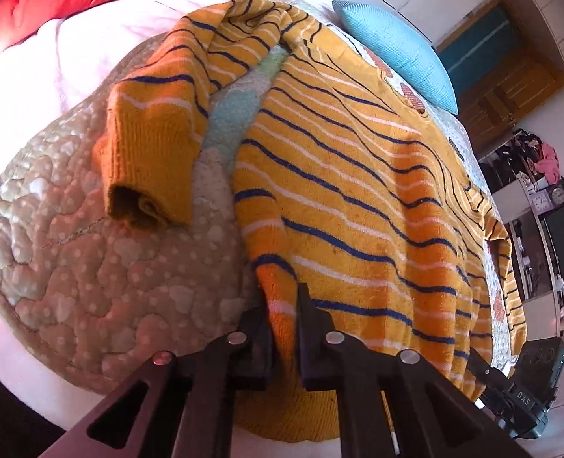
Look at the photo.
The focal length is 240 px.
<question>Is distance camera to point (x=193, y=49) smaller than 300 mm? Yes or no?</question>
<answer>Yes.</answer>
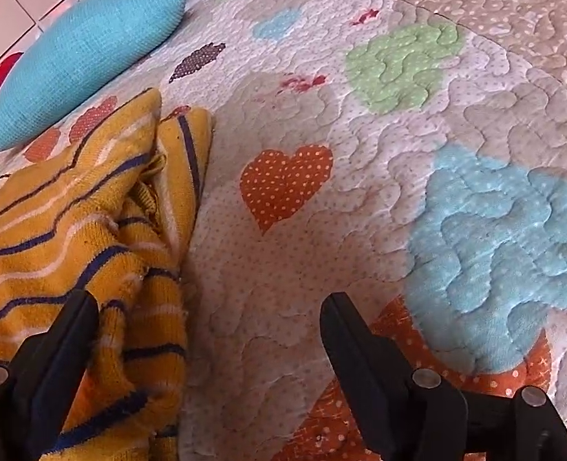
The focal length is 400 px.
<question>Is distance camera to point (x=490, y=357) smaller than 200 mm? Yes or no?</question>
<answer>Yes.</answer>
